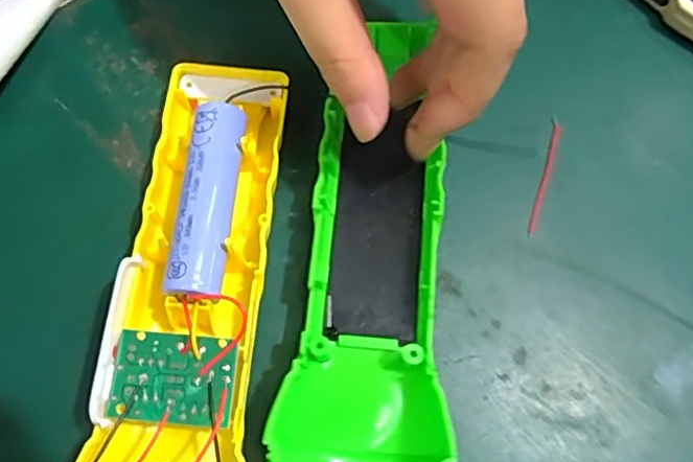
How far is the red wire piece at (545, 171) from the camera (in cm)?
22.4
